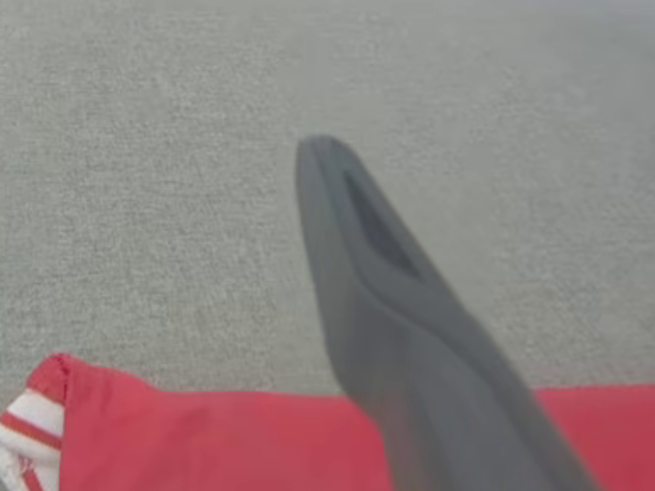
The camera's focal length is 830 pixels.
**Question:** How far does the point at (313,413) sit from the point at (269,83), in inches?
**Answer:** 7 inches or so.

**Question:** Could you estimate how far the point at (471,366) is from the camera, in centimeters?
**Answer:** 8 centimeters.

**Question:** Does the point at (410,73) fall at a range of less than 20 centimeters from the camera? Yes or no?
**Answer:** no

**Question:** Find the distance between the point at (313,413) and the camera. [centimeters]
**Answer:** Roughly 26 centimeters from the viewpoint.

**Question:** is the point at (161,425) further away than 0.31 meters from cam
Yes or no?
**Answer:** no

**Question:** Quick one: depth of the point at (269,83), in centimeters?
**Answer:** 39 centimeters from the camera.

